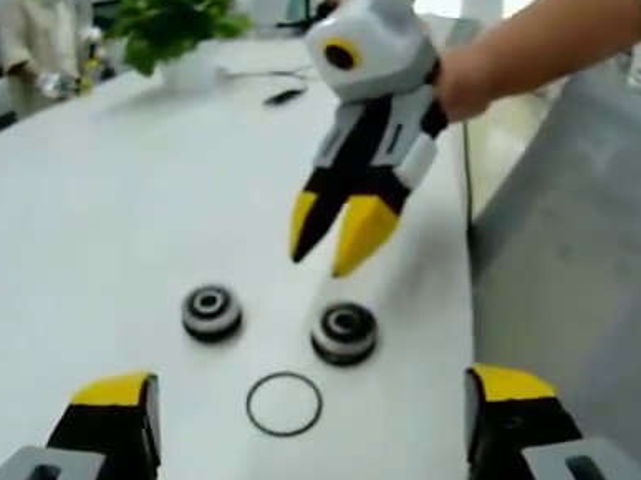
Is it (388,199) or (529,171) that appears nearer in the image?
(388,199)

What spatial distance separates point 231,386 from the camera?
7.74 inches

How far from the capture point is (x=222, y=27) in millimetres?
674

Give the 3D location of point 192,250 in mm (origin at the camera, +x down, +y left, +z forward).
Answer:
(11, 113, 299)

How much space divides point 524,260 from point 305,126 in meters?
0.40

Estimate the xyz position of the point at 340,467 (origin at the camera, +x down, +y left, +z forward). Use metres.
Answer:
(0.120, -0.011, 0.158)

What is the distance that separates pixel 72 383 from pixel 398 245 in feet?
0.93

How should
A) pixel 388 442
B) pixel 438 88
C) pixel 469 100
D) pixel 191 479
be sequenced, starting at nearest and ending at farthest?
pixel 191 479 → pixel 388 442 → pixel 438 88 → pixel 469 100

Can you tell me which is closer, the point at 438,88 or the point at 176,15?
the point at 438,88

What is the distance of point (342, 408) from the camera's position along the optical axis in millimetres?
188

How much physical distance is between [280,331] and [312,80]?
755mm

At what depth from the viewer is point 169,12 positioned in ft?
1.96

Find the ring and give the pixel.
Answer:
(284, 404)

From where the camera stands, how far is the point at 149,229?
0.32m

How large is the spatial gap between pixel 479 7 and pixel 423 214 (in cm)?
519.2

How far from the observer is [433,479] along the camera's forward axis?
0.491 feet

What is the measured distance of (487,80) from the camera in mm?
243

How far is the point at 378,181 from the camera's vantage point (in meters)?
0.20
